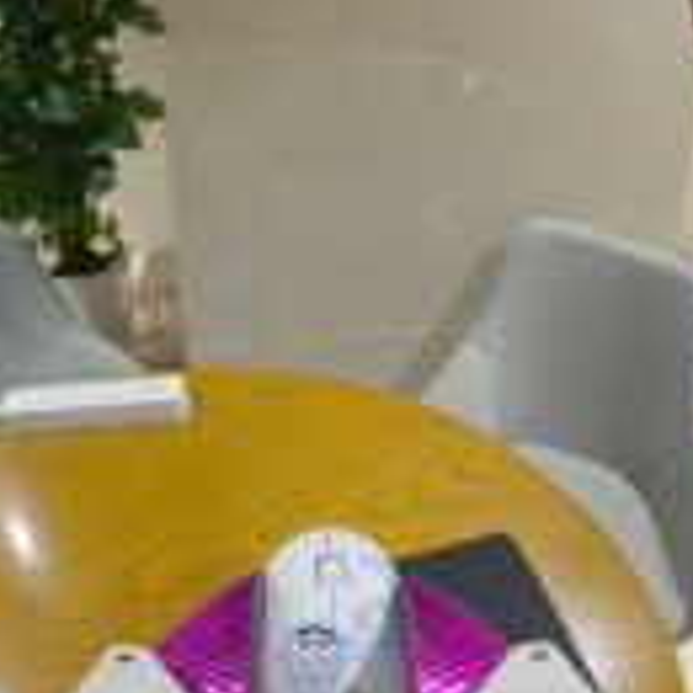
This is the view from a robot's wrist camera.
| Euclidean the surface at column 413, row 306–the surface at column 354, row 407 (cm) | 58.9 |
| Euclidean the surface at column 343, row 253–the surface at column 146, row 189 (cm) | 295.3 |
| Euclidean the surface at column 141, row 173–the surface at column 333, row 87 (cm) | 298.1 |
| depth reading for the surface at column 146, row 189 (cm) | 324.4 |
